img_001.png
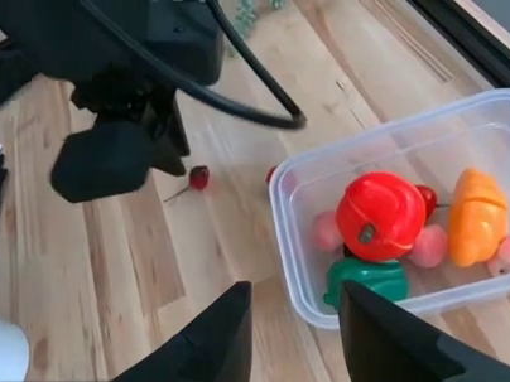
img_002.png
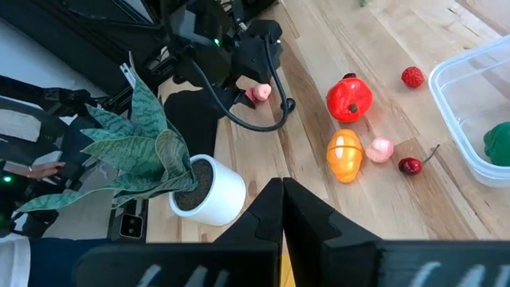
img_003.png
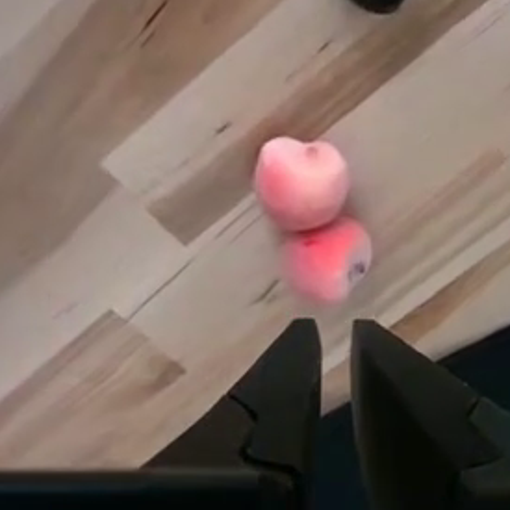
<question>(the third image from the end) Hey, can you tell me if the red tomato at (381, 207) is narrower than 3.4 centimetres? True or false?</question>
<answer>False</answer>
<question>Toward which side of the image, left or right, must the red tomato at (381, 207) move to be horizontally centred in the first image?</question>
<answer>Left</answer>
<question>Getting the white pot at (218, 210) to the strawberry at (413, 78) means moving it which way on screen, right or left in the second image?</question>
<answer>Right</answer>
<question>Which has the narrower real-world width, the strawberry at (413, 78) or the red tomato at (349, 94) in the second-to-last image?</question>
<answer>The strawberry</answer>
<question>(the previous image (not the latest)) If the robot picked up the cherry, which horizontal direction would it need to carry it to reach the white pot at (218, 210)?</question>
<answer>Left</answer>
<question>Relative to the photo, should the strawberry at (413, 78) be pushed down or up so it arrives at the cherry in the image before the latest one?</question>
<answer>Down</answer>
